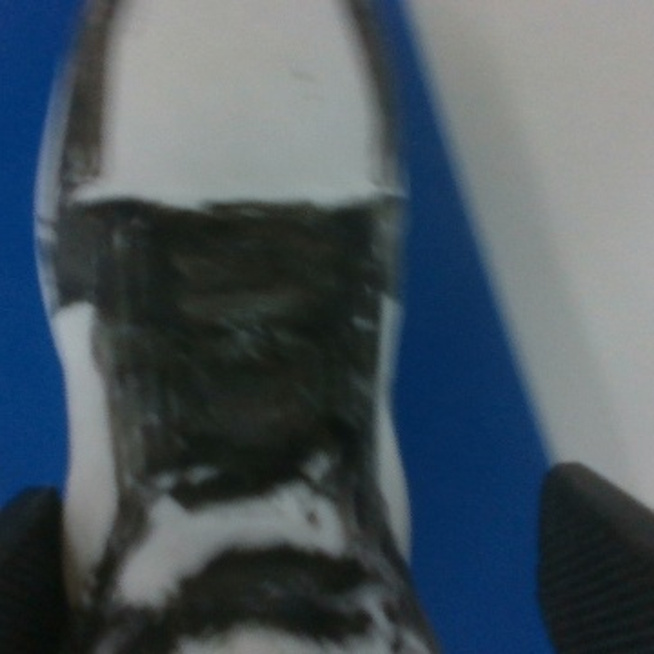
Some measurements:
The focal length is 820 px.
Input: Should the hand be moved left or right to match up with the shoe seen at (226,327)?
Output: Left.
